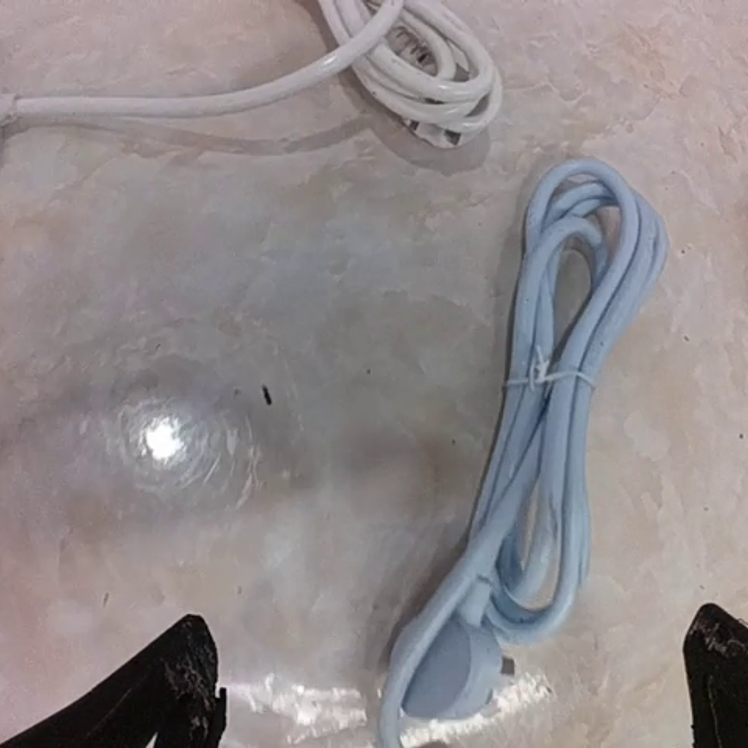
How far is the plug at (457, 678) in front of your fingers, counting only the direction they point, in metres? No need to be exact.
Along where the gripper points, the separation between its tips and the plug at (457, 678) is 0.03 metres.
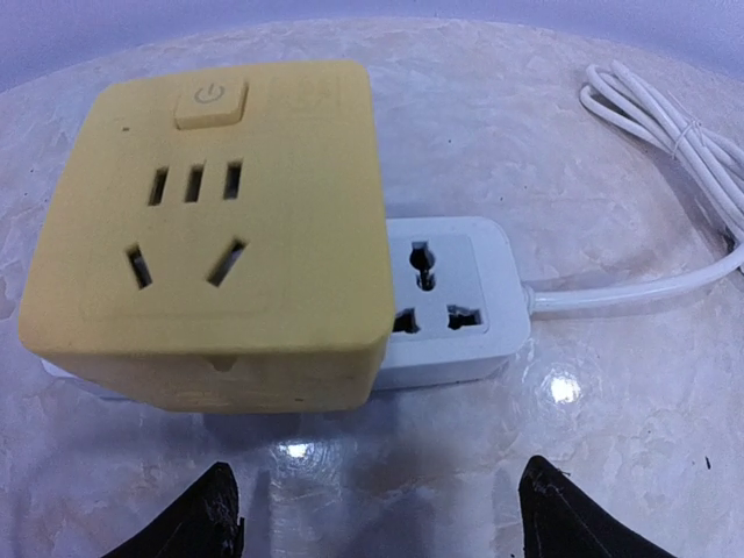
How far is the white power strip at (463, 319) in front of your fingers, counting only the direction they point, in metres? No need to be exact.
Along where the gripper points, the separation between its tips and the white power strip at (463, 319) is 0.04 metres.
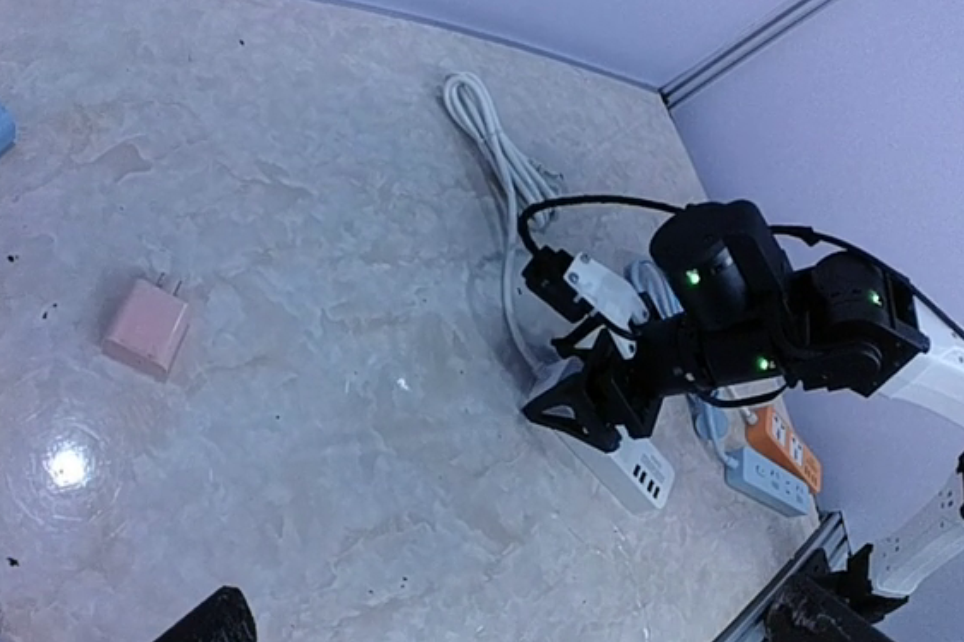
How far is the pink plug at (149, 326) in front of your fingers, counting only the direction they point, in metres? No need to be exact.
Along where the gripper points, the separation between its tips and the pink plug at (149, 326) is 0.21 metres.
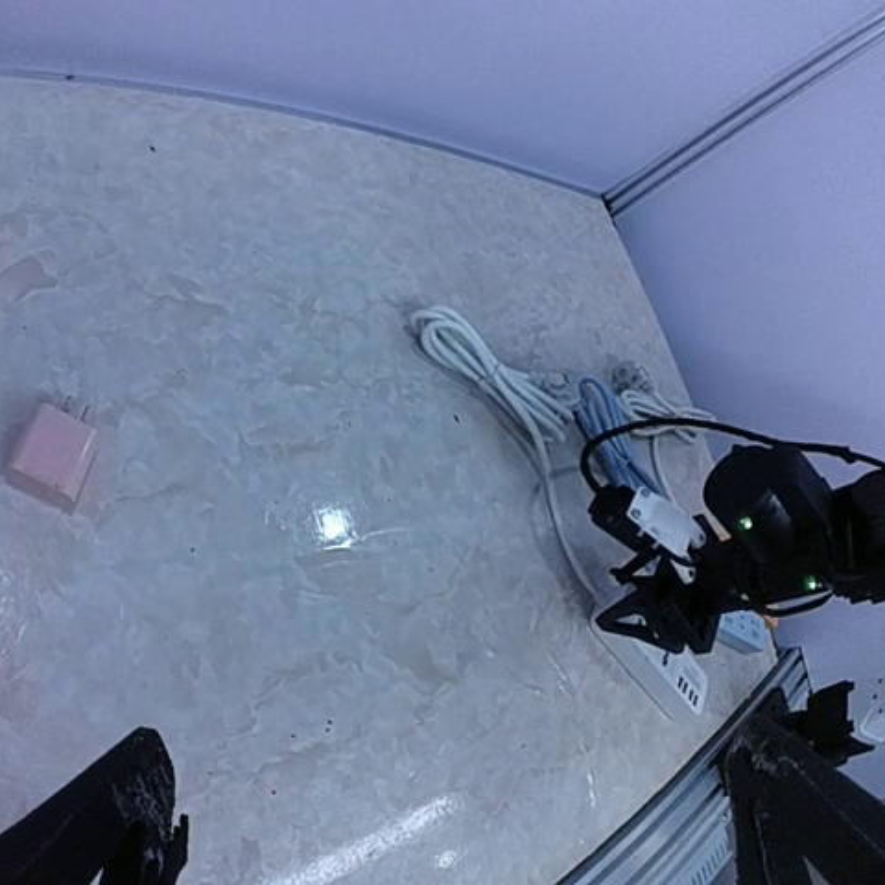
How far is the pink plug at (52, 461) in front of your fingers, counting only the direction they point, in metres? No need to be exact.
Along where the gripper points, the separation between its tips and the pink plug at (52, 461) is 0.20 metres.
